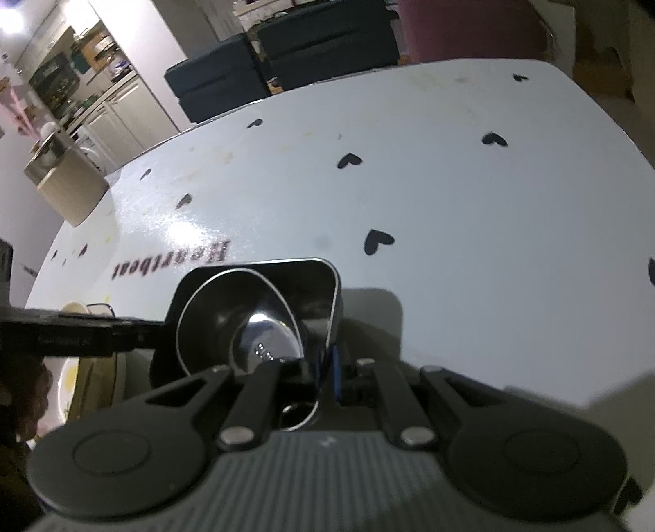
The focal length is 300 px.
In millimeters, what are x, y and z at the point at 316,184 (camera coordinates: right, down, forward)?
(-10, -94, 291)

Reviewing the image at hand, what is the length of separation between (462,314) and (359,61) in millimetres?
842

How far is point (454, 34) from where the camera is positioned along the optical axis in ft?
3.51

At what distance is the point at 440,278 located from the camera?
0.20 metres

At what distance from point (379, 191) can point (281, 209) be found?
0.10m

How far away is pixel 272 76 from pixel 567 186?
85.6cm

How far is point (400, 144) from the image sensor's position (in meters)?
0.28

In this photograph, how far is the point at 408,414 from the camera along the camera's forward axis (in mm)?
65

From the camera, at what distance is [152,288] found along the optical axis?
1.000 feet

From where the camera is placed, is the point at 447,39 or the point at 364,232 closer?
the point at 364,232

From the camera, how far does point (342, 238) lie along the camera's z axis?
247 millimetres

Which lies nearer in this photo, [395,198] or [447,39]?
[395,198]

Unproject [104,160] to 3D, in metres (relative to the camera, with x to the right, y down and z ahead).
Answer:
(-2.083, -1.118, 2.125)

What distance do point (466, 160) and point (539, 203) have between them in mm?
81

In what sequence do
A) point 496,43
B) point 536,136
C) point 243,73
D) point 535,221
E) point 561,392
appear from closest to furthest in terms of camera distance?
point 561,392 < point 535,221 < point 536,136 < point 243,73 < point 496,43

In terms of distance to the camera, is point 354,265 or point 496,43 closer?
point 354,265

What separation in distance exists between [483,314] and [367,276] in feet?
0.29

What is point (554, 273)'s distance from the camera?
0.564ft

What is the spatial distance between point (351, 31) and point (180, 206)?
0.70m

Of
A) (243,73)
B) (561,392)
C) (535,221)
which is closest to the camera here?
(561,392)

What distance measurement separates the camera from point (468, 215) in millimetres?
218

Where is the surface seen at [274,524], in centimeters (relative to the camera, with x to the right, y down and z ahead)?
(-0.8, 4.0, 3.7)

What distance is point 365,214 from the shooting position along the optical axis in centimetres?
25.2
